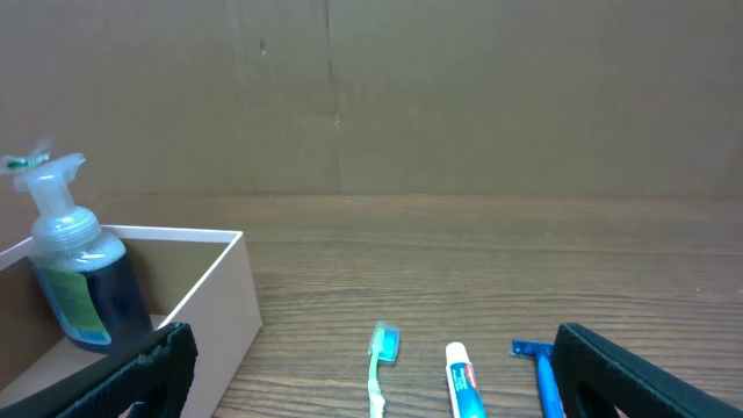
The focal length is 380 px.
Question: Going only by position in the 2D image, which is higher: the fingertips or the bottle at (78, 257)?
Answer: The bottle at (78, 257)

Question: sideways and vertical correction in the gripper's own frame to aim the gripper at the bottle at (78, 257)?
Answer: 0.230 m left, then 0.087 m down

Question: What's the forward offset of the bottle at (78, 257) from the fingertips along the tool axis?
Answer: Roughly 0.178 m

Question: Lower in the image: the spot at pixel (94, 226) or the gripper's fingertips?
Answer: The gripper's fingertips

